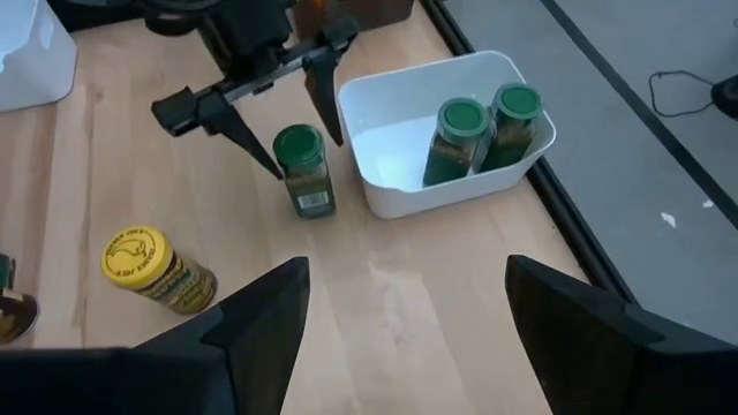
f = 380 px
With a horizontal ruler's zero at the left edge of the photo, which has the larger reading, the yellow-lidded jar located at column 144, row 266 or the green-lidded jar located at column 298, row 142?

the green-lidded jar

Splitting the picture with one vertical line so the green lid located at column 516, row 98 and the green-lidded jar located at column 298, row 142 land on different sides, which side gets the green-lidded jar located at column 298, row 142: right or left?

left

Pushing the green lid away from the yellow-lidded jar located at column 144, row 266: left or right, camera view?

right

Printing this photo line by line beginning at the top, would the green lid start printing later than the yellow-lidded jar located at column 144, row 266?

no

